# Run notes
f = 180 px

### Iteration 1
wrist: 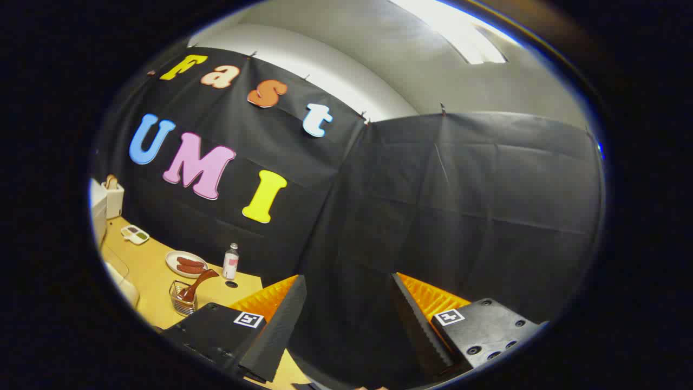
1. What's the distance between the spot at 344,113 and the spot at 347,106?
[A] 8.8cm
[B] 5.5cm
A
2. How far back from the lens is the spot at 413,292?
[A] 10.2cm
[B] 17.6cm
A

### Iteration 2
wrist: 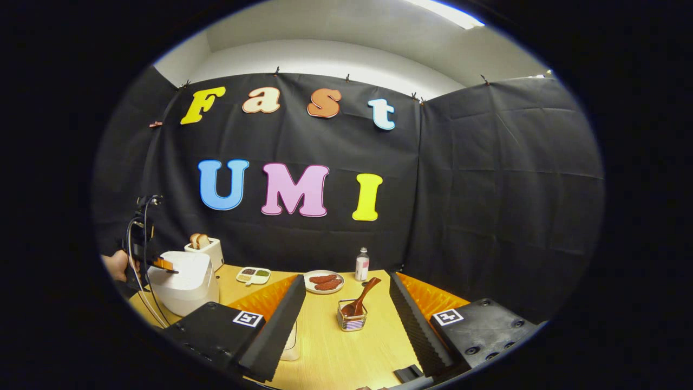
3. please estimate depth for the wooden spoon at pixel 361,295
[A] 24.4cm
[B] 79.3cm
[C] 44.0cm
C
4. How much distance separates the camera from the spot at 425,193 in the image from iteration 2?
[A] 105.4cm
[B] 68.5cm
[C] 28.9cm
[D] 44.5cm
A
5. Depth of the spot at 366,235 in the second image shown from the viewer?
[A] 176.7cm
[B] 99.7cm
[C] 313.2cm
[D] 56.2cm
B
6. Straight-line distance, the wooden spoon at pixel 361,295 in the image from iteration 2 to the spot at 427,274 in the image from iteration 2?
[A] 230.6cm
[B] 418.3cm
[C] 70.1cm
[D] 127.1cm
C
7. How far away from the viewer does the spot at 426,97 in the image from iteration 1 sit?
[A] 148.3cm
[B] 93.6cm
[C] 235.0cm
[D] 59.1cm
A
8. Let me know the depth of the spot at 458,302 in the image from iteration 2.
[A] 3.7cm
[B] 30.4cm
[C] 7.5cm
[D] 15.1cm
C
